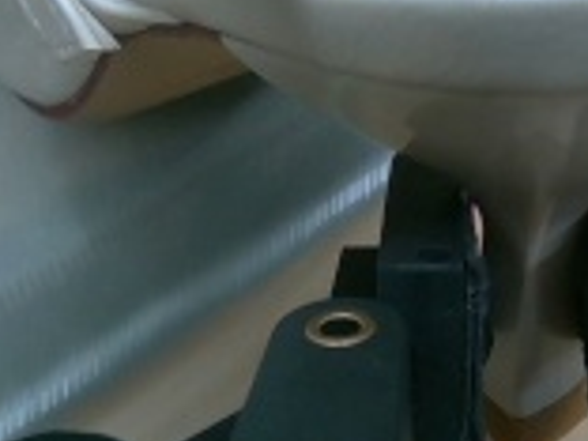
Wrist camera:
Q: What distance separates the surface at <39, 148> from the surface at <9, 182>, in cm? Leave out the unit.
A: 1.0
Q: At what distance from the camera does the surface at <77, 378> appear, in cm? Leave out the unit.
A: 16.5
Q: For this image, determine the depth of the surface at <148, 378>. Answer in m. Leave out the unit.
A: 0.170
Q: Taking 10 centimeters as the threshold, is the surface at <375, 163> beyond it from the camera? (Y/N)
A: Y
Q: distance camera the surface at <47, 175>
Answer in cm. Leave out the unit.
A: 18.9
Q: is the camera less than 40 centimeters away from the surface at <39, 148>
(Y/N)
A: Y
